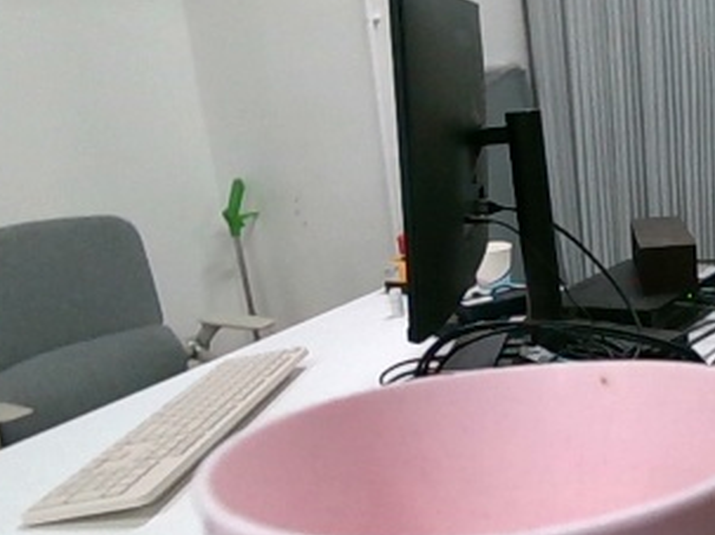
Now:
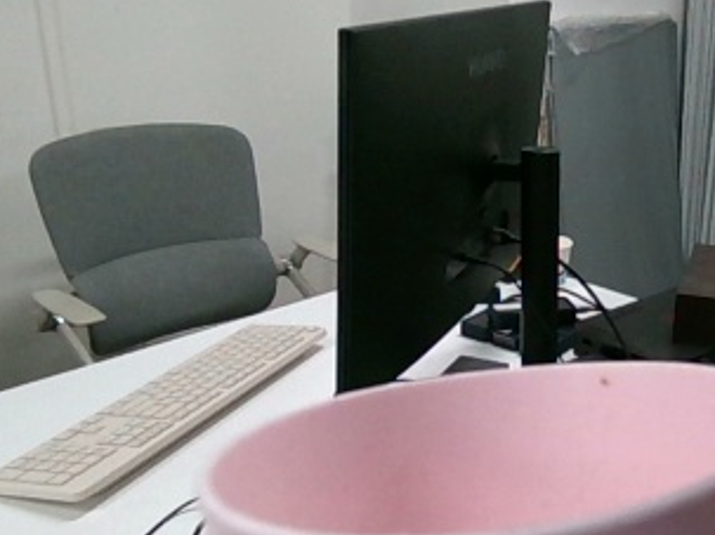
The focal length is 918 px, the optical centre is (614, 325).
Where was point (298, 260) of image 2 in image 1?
[205, 340]
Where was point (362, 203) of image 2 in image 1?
[416, 140]
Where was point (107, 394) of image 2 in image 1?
[110, 433]
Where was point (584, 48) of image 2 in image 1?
hidden
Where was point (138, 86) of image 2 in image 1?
out of view
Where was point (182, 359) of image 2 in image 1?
[169, 398]
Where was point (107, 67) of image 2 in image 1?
out of view
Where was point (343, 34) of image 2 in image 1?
out of view
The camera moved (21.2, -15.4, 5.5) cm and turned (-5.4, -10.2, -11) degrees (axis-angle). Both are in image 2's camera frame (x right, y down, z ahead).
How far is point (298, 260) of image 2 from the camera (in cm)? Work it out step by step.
Match in image 1: (205, 340)
Lens distortion: small
With the camera's turn undone = (205, 340) rotated by (5.4, 10.2, 11) degrees = (398, 196)
Disparity in x = 398 - 298 = 100 px
Pixels from centre = 398 - 614 = -216 px
Depth = (focal length * move right - pixels from centre * move ahead) / disparity = (918 * 21.2 - (-216) * 5.5) / 100 = (19461.6 - (-1188)) / 100 = 20649.6 / 100 = 206.5 cm
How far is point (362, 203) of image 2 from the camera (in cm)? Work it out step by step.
Match in image 1: (416, 140)
Lens distortion: small
With the camera's turn undone = (416, 140) rotated by (5.4, 10.2, 11) degrees = (626, 33)
Disparity in x = 626 - 362 = 264 px
Pixels from centre = 626 - 614 = 12 px
Depth = (focal length * move right - pixels from centre * move ahead) / disparity = (918 * 21.2 - 12 * 5.5) / 264 = (19461.6 - 66) / 264 = 19395.6 / 264 = 73.5 cm
